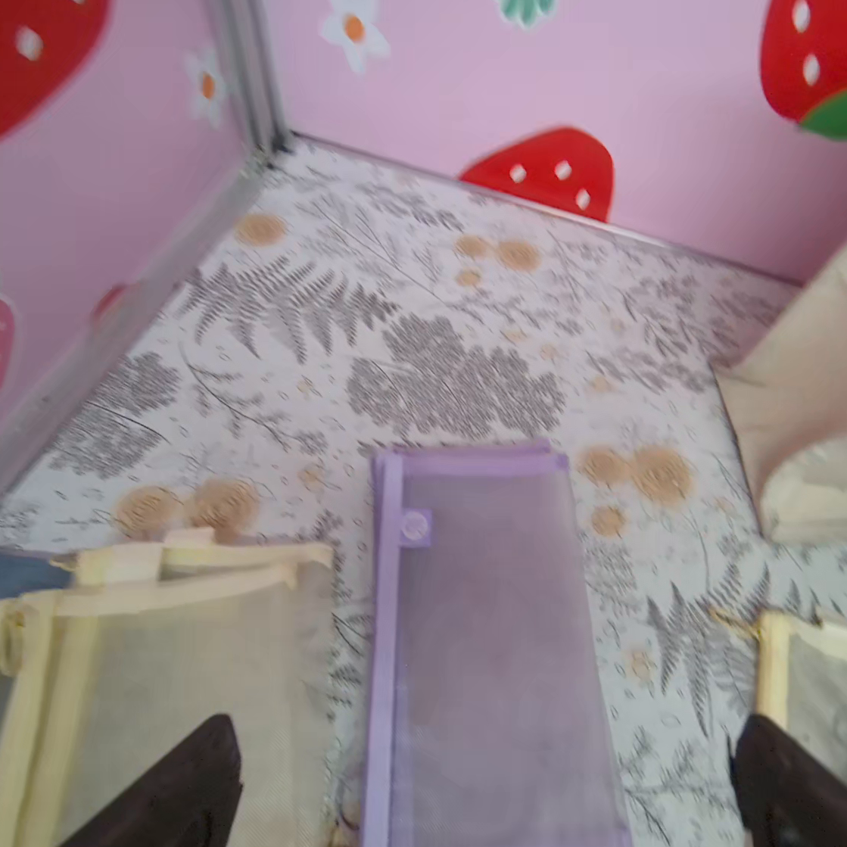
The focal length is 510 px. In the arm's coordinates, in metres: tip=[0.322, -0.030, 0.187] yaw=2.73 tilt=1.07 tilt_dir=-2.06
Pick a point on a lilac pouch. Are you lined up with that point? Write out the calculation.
Lilac pouch: at (493, 792)
Going straight down, the gripper lands at: (444, 782)
Error right in the image ≈ 0.024 m
Error up in the image ≈ -0.004 m
Image right, in the arm's axes = (cos(yaw), sin(yaw)) = (cos(2.73), sin(2.73)) = (-0.916, 0.400)
Image up, in the arm's axes = (-sin(yaw), cos(yaw)) = (-0.400, -0.916)
Move = error right × image right + error up × image up = 0.024 × (-0.916, 0.400) + (-0.004) × (-0.400, -0.916) = (-0.020, 0.013) m
Goal = tip + move = (0.322, -0.030) + (-0.020, 0.013) = (0.302, -0.017) m
Distance to move = √((-0.020)² + 0.013²) = 0.024 m
Lined up (within 0.02 m)? 0.024 ≥ 0.02, so no
